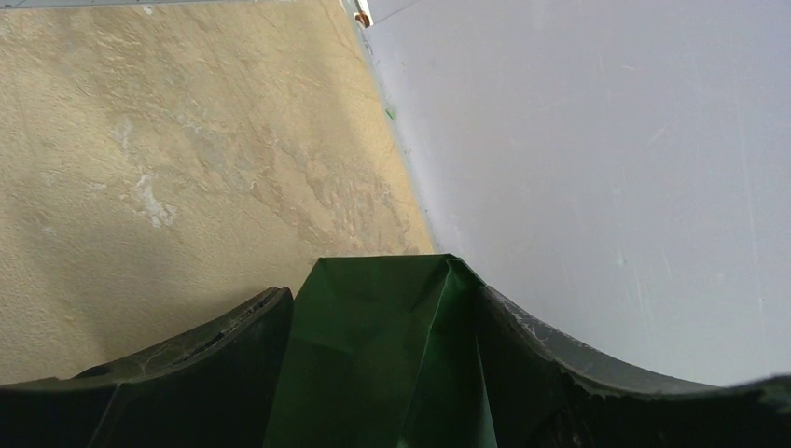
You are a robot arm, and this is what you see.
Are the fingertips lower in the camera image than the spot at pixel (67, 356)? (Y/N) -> N
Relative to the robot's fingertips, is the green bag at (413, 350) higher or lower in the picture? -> lower
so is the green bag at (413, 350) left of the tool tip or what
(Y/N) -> N
